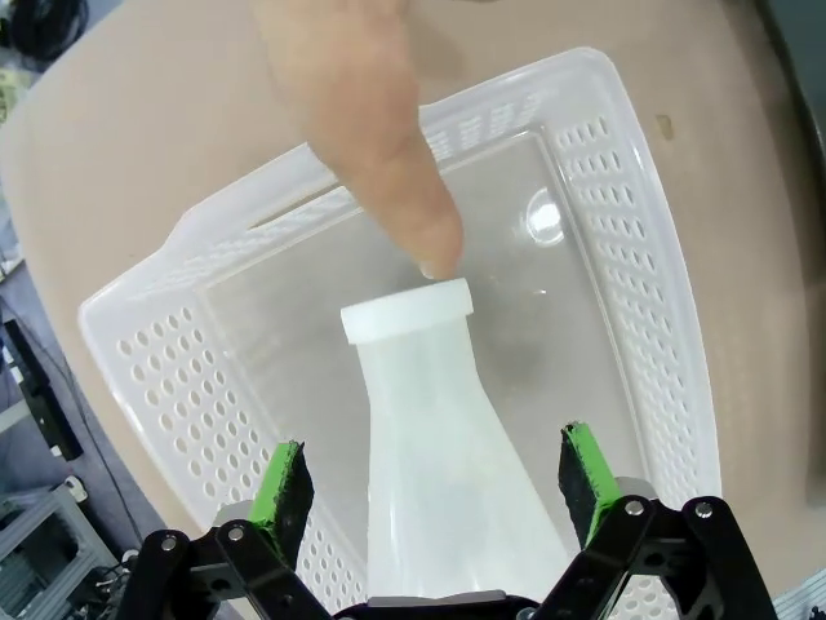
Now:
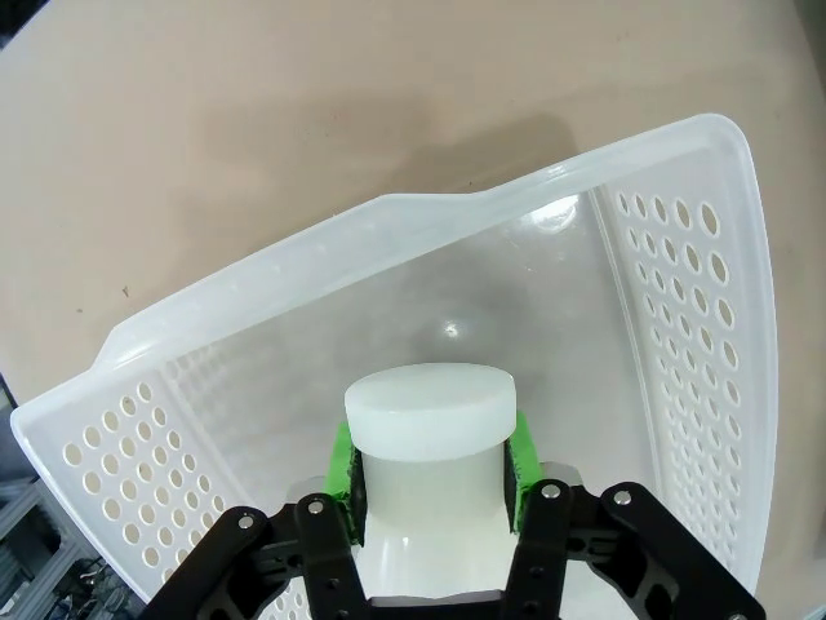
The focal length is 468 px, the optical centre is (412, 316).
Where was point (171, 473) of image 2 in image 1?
[203, 383]
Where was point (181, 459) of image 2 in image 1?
[213, 374]
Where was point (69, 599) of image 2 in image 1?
[84, 611]
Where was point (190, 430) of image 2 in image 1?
[221, 351]
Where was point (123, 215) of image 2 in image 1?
[176, 171]
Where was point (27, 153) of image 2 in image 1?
[92, 127]
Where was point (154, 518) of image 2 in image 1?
[187, 413]
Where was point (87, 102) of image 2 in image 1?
[147, 85]
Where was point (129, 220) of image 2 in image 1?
[181, 175]
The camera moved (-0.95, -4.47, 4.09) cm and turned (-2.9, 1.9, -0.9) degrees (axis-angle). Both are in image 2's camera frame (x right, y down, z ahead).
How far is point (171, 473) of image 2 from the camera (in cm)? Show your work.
In image 1: (203, 383)
Lens distortion: too large to triangulate
Depth by eye ≈ 16.7 cm
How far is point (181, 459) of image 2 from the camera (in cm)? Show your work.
In image 1: (213, 374)
Lens distortion: too large to triangulate
Depth by eye ≈ 17.6 cm
